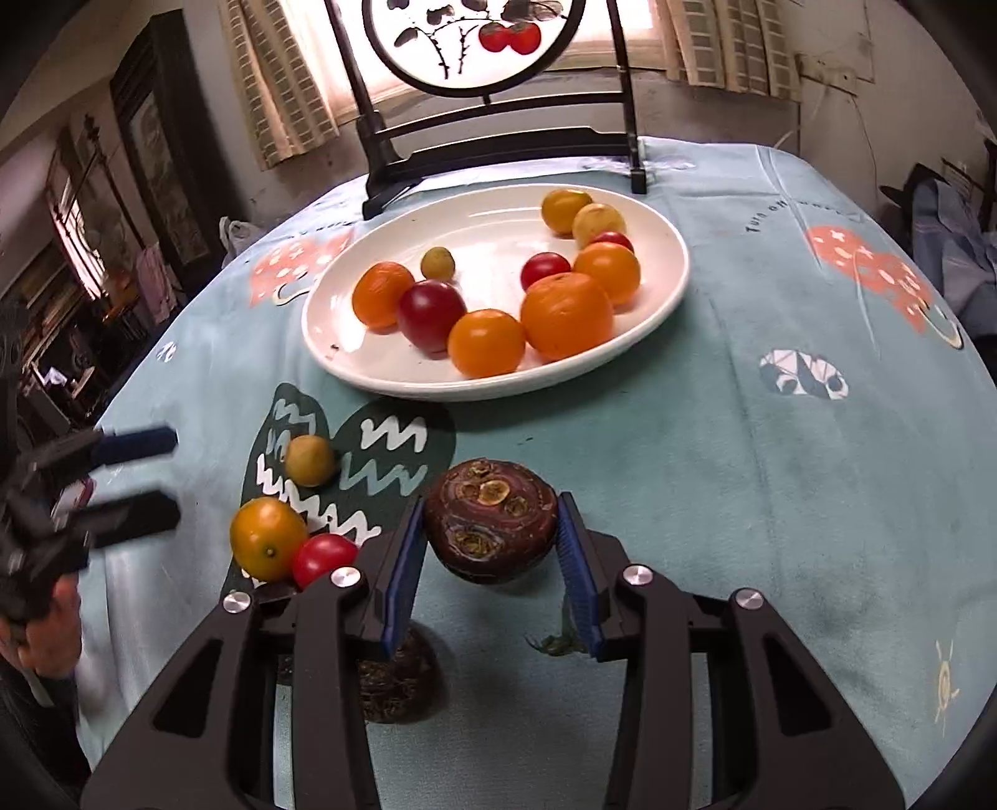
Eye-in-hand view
Should a gripper that must stay clear of the orange located at (566, 313) avoid moving left from the red tomato located at (319, 555), as seen by the camera?
Answer: no
Would moving the orange located at (566, 313) a bit to the right, as the camera sees it, bring it sideways closer to the red tomato located at (319, 555)?
Answer: no
Rebuilding this photo as paper cutout layers, should the orange located at (566, 313) be placed behind the dark brown round fruit located at (490, 513)?
Answer: yes
Towing the dark brown round fruit located at (490, 513) and the orange located at (566, 313) away from the lens together, is the dark brown round fruit located at (490, 513) the trailing one?
Answer: yes
